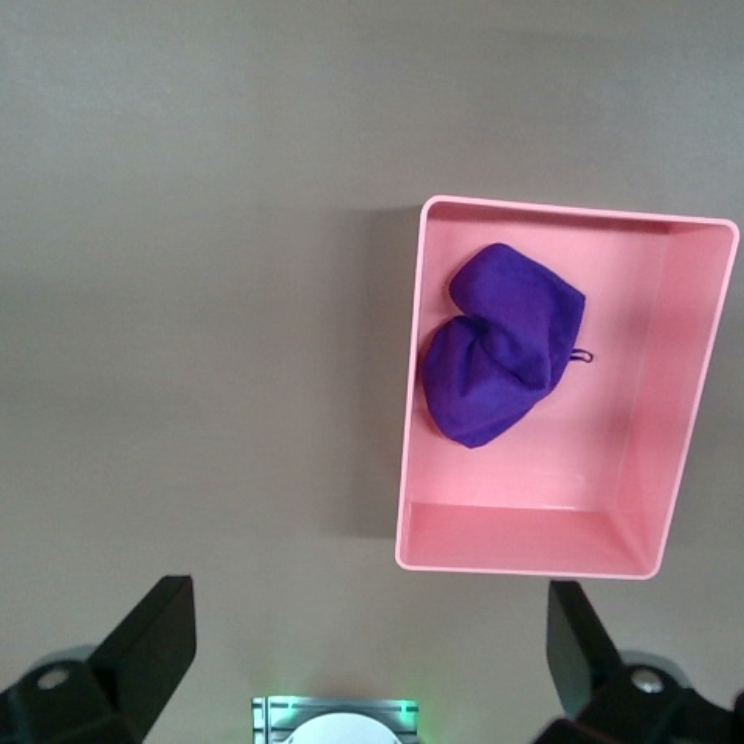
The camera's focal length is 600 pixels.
[request] In the image, to point at the cloth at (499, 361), up or down for the end effector?
[reply] up
[request] On which side, left or right, of the fingers is the cloth?
[reply] right
[request] left/right distance from the fingertips to the pink bin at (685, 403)
[reply] right 24.0 centimeters
[request] How far in front of the end effector tip, along its axis, is the pink bin?
[reply] approximately 33.9 centimeters
[request] Still short of the cloth after the jaws advance 80 centimeters straight ahead? Reply YES or NO.
[reply] NO
